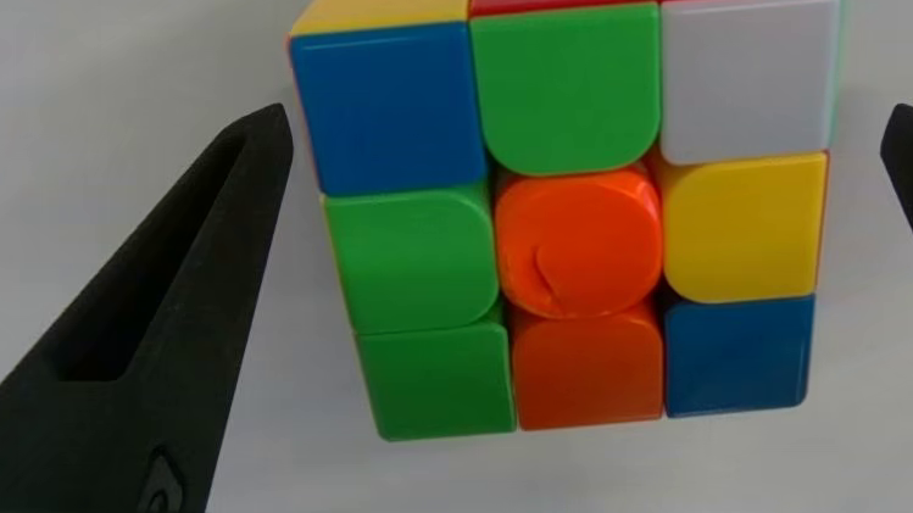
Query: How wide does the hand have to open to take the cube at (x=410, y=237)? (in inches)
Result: 0.7 inches
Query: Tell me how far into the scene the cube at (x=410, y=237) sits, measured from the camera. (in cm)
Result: 8.8 centimeters
